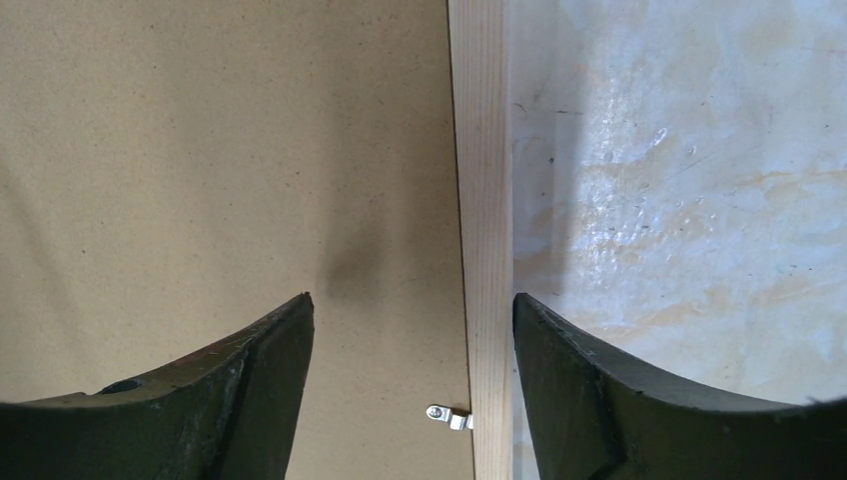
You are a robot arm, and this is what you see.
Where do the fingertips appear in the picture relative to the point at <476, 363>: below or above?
Above
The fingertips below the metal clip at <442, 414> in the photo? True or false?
False
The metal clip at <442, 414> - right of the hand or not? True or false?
True
